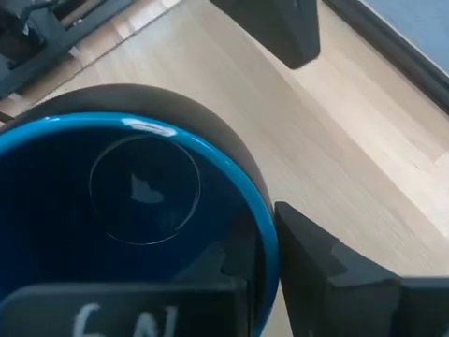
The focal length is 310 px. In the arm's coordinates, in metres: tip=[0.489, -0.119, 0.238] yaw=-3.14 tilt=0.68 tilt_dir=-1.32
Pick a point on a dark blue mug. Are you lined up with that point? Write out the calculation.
Dark blue mug: pixel (111, 183)
Spot straight below the gripper: (265, 221)
Error right in the image: about -0.079 m
Error up in the image: about 0.024 m
Image right, in the arm's axes = (cos(yaw), sin(yaw)) = (cos(-3.14), sin(-3.14)) = (-1.000, -0.002)
Image up, in the arm's axes = (-sin(yaw), cos(yaw)) = (0.002, -1.000)
Move = error right * image right + error up * image up = -0.079 * (-1.000, -0.002) + 0.024 * (0.002, -1.000) = (0.079, -0.024) m
Goal = tip + move = (0.489, -0.119) + (0.079, -0.024) = (0.568, -0.143) m
Length of the move = sqrt(0.079^2 + (-0.024)^2) = 0.083 m
Lined up (within 0.02 m)? 0.083 >= 0.02, so no
